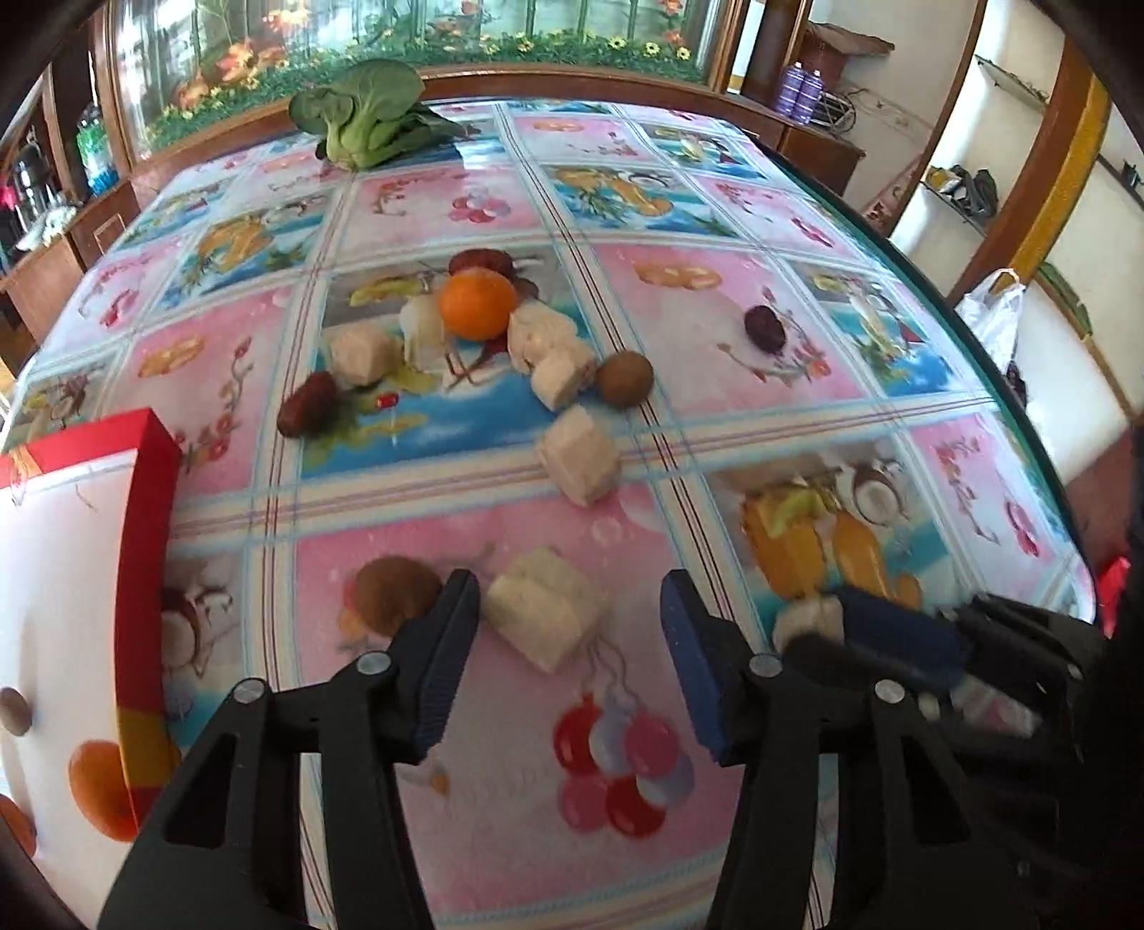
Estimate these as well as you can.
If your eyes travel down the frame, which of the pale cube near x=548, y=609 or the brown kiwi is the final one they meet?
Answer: the pale cube
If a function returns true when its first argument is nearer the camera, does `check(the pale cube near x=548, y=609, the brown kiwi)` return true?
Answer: yes
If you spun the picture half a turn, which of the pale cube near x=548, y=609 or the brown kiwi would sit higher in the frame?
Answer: the pale cube
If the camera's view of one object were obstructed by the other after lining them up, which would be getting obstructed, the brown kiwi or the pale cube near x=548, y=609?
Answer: the brown kiwi
